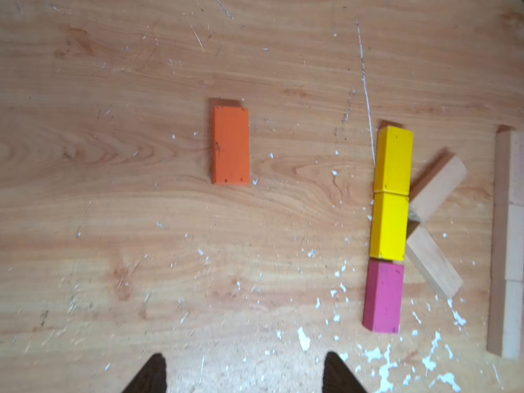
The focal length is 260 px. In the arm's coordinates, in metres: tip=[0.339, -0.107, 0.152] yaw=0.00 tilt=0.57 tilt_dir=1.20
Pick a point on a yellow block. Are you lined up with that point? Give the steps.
Yellow block: pixel (390, 204)
Spot straight below the gripper: (209, 290)
Gap right in the image ≈ 0.168 m
Gap up in the image ≈ 0.069 m
Image right, in the arm's axes = (cos(yaw), sin(yaw)) = (cos(0.00), sin(0.00)) = (1.000, 0.000)
Image up, in the arm's axes = (-sin(yaw), cos(yaw)) = (0.000, 1.000)
Move = gap right × image right + gap up × image up = 0.168 × (1.000, 0.000) + 0.069 × (0.000, 1.000) = (0.168, 0.069) m
New position = tip + move = (0.339, -0.107) + (0.168, 0.069) = (0.507, -0.038) m
Length of the move = √(0.168² + 0.069²) = 0.182 m
Lined up (within 0.02 m)? 0.182 ≥ 0.02, so no
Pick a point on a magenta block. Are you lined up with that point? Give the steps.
Magenta block: pixel (385, 282)
Spot straight below the gripper: (209, 290)
Gap right in the image ≈ 0.159 m
Gap up in the image ≈ 0.001 m
Image right, in the arm's axes = (cos(yaw), sin(yaw)) = (cos(0.00), sin(0.00)) = (1.000, 0.000)
Image up, in the arm's axes = (-sin(yaw), cos(yaw)) = (0.000, 1.000)
Move = gap right × image right + gap up × image up = 0.159 × (1.000, 0.000) + 0.001 × (0.000, 1.000) = (0.159, 0.001) m
New position = tip + move = (0.339, -0.107) + (0.159, 0.001) = (0.498, -0.106) m
Length of the move = √(0.159² + 0.001²) = 0.159 m
Lined up (within 0.02 m)? 0.159 ≥ 0.02, so no
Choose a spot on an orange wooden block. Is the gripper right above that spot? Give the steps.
Orange wooden block: pixel (230, 117)
Spot straight below the gripper: (209, 290)
Gap right in the image ≈ 0.015 m
Gap up in the image ≈ 0.134 m
Image right, in the arm's axes = (cos(yaw), sin(yaw)) = (cos(0.00), sin(0.00)) = (1.000, 0.000)
Image up, in the arm's axes = (-sin(yaw), cos(yaw)) = (0.000, 1.000)
Move = gap right × image right + gap up × image up = 0.015 × (1.000, 0.000) + 0.134 × (0.000, 1.000) = (0.015, 0.134) m
New position = tip + move = (0.339, -0.107) + (0.015, 0.134) = (0.354, 0.027) m
Length of the move = √(0.015² + 0.134²) = 0.135 m
Lined up (within 0.02 m)? 0.135 ≥ 0.02, so no
